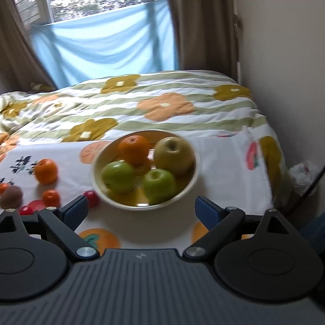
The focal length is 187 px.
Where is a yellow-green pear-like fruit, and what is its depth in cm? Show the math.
Position in the image: (174, 155)
Edge pixels: (155, 146), (194, 164)
Apparent size = sqrt((194 - 155)^2 + (164 - 146)^2) = 43 px
Real size: about 7.5 cm
Distance from the camera = focal length * real size / apparent size = 187 * 7.5 / 43 = 32.6 cm
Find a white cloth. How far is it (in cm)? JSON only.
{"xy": [220, 174], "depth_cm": 32.6}
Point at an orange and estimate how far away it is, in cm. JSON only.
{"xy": [134, 148], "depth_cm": 34.8}
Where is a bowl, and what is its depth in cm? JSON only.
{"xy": [196, 162], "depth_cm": 31.1}
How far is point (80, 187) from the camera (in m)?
0.36
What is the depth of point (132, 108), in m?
0.94
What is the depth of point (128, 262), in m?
0.05
